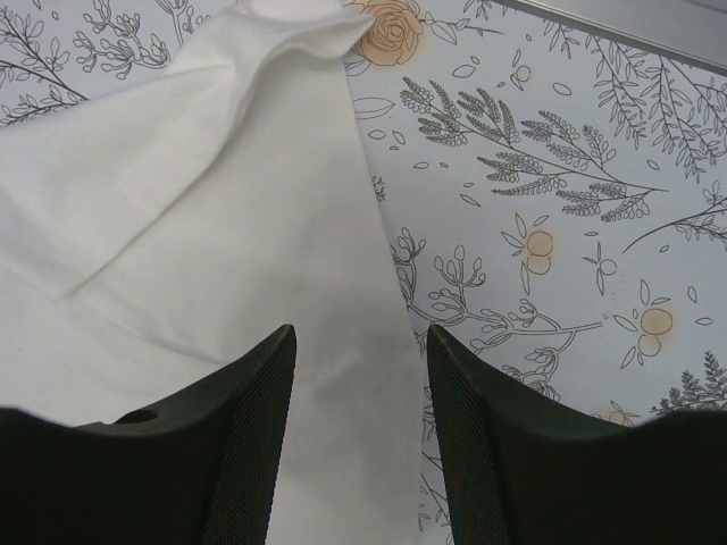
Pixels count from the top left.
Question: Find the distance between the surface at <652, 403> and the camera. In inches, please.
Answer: approx. 7.2 inches

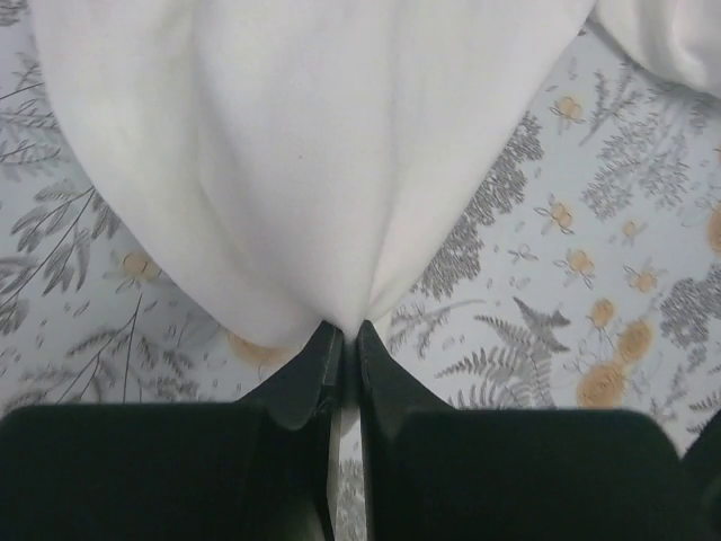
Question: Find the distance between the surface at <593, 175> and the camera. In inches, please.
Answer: approx. 10.6 inches

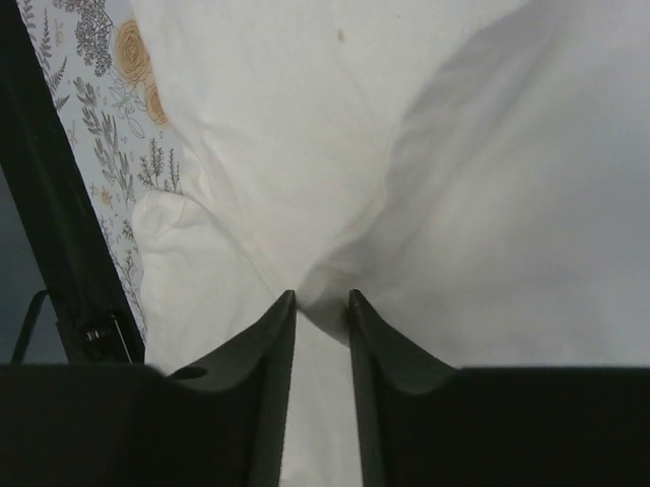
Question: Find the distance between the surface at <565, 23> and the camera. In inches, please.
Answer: approx. 5.6 inches

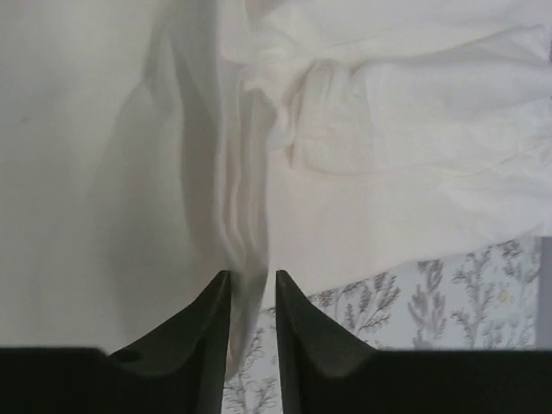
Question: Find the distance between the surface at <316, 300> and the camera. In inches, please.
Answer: approx. 9.5 inches

